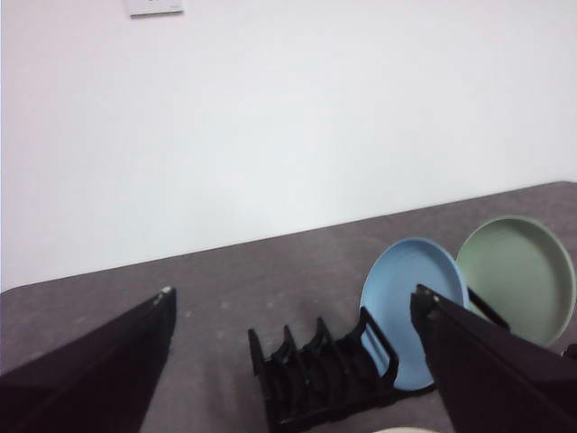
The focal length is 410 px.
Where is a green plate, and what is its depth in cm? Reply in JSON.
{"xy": [514, 262], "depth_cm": 60.1}
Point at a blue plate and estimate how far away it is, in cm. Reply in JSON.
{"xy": [416, 261], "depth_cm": 58.2}
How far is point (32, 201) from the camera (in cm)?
76.8
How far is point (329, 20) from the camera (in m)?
0.770
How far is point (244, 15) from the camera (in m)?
0.732
